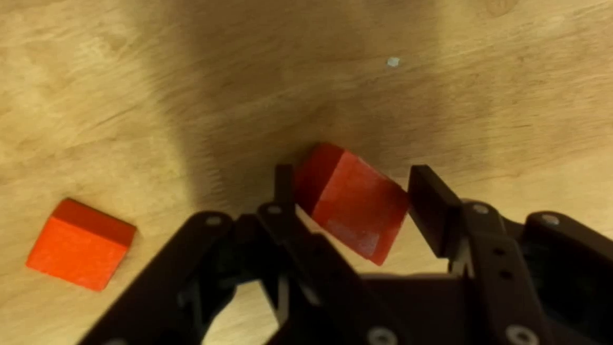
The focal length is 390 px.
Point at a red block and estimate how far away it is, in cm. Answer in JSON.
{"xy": [360, 203], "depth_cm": 15.2}
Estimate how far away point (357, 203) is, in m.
0.151
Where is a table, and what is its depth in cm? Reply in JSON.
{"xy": [55, 97], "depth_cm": 15.0}
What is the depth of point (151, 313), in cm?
8.1
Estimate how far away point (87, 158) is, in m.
0.161
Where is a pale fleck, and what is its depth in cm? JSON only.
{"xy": [392, 62], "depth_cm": 16.3}
